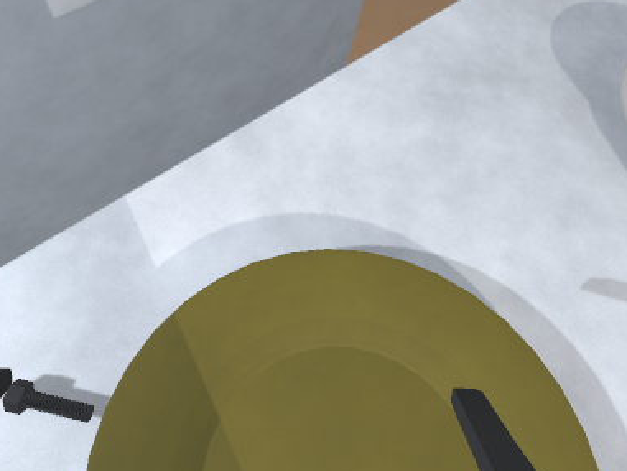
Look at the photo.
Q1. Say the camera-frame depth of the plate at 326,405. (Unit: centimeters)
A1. 24.7

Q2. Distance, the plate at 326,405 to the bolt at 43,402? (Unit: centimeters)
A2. 12.6

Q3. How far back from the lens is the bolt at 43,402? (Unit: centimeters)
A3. 22.5

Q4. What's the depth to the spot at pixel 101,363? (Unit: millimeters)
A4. 245

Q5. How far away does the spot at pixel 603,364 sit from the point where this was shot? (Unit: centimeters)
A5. 27.9

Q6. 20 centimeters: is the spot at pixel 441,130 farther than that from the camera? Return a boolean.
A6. true

